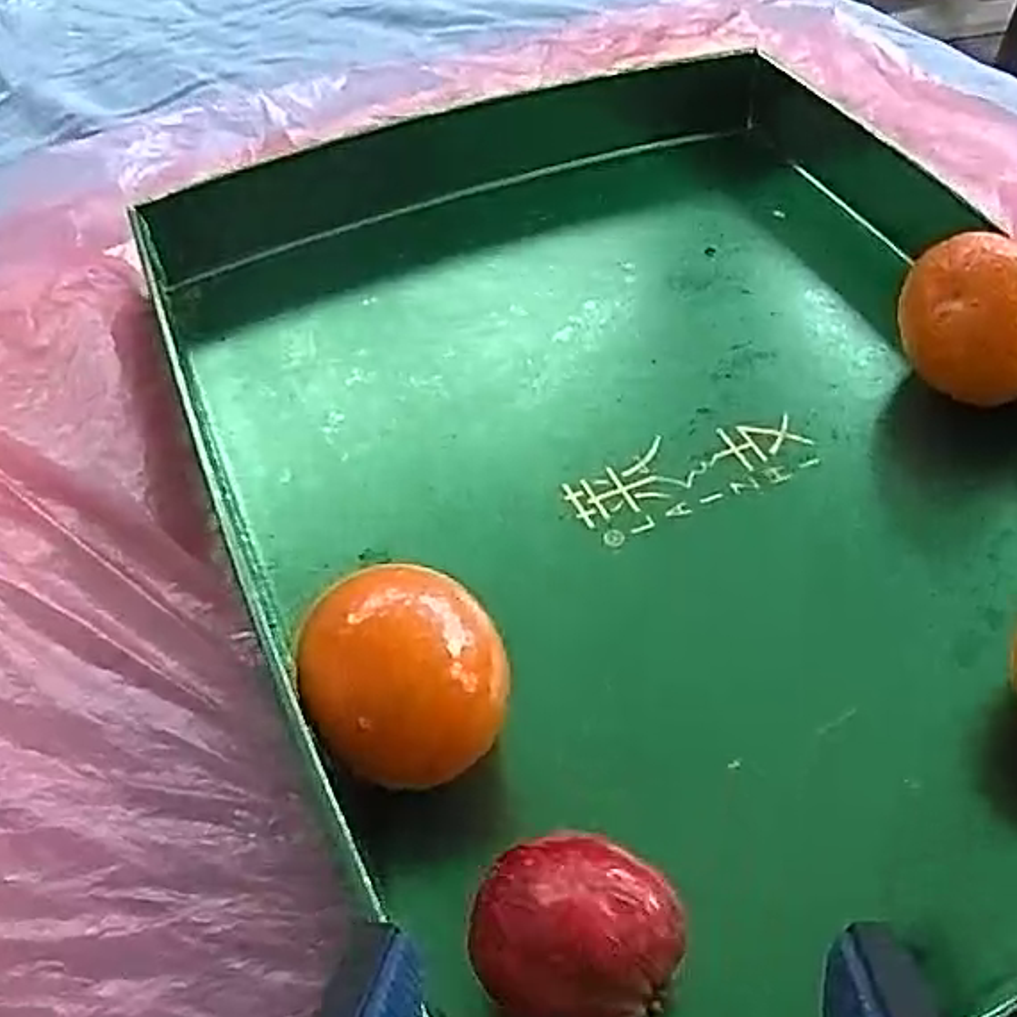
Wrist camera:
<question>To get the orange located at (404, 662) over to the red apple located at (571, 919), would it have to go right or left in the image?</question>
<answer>right</answer>
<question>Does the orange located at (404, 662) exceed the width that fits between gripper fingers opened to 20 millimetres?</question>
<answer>yes</answer>
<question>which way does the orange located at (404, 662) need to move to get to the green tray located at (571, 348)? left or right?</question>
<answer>right</answer>
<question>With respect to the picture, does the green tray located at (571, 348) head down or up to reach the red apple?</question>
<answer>down</answer>
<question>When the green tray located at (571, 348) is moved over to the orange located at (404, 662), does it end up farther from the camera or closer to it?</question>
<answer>closer</answer>
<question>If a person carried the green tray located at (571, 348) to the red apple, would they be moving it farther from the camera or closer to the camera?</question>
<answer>closer</answer>
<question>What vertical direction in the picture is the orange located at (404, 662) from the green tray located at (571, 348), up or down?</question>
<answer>down</answer>
